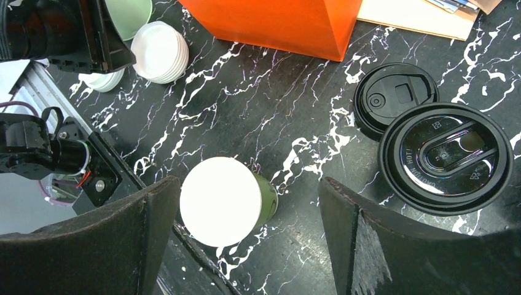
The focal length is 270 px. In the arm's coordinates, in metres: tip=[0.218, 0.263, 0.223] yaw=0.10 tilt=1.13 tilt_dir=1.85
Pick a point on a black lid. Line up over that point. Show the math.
Black lid: pixel (397, 87)
Going straight down, the gripper lands at: (313, 197)
Gap right in the picture ~ 0.106 m
Gap up in the picture ~ 0.114 m
Picture right, in the arm's axes = (cos(yaw), sin(yaw)) = (cos(0.10), sin(0.10)) = (0.995, 0.100)
Picture up, in the arm's axes = (-sin(yaw), cos(yaw)) = (-0.100, 0.995)
Move = gap right * picture right + gap up * picture up = 0.106 * (0.995, 0.100) + 0.114 * (-0.100, 0.995) = (0.094, 0.124) m
New position = tip + move = (0.218, 0.263) + (0.094, 0.124) = (0.312, 0.387) m
Distance to move = sqrt(0.094**2 + 0.124**2) = 0.156 m
Lined up to begin with (within 0.02 m)? 0.156 >= 0.02, so no
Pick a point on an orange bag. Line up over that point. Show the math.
Orange bag: pixel (305, 27)
Going straight down, the gripper lands at: (313, 197)
Gap right in the picture ~ 0.017 m, ignoring height (the point only appears left of the landing spot because of the viewpoint)
Gap up in the picture ~ 0.178 m
Picture right, in the arm's axes = (cos(yaw), sin(yaw)) = (cos(0.10), sin(0.10)) = (0.995, 0.100)
Picture up, in the arm's axes = (-sin(yaw), cos(yaw)) = (-0.100, 0.995)
Move = gap right * picture right + gap up * picture up = 0.017 * (0.995, 0.100) + 0.178 * (-0.100, 0.995) = (-0.001, 0.179) m
New position = tip + move = (0.218, 0.263) + (-0.001, 0.179) = (0.217, 0.442) m
Distance to move = sqrt((-0.001)**2 + 0.179**2) = 0.179 m
Lined up to begin with (within 0.02 m)? 0.179 >= 0.02, so no
